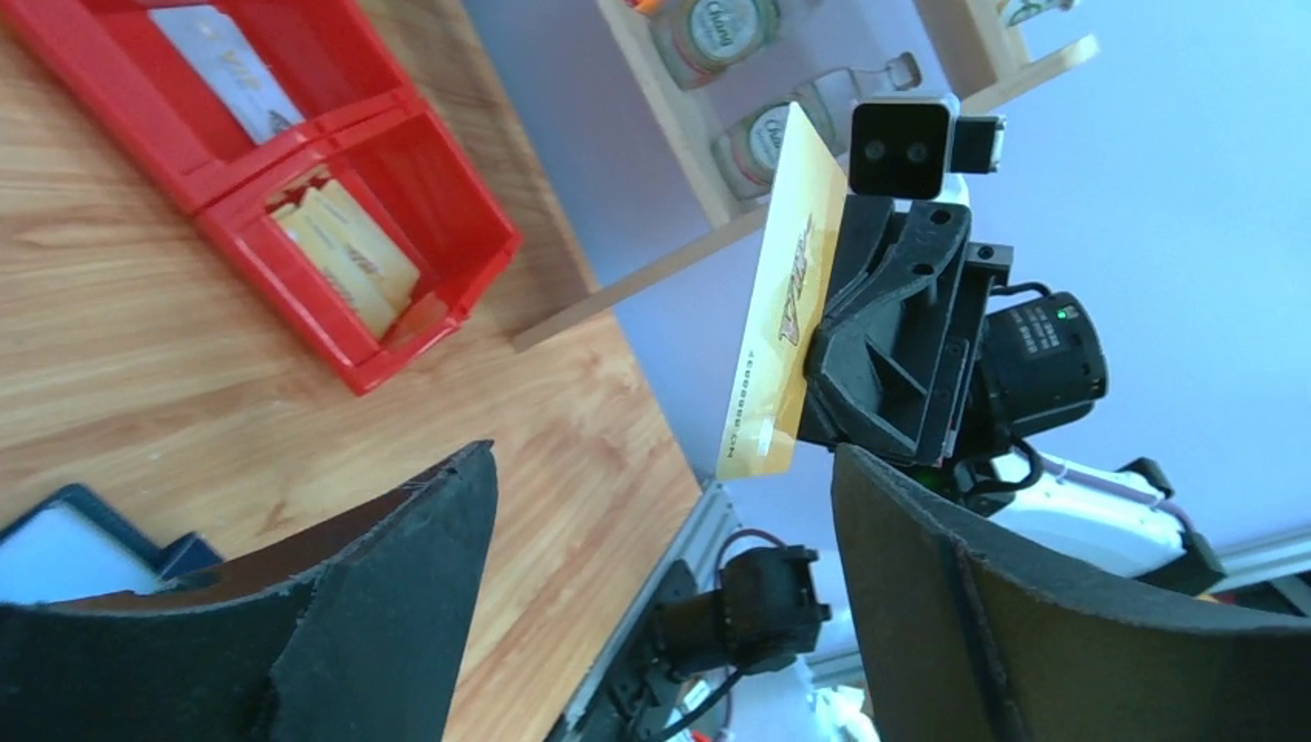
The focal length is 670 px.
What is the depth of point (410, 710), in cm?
9.9
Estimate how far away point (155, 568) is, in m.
0.26
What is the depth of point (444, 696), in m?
0.11
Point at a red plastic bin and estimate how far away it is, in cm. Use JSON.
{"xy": [393, 158], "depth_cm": 47.2}
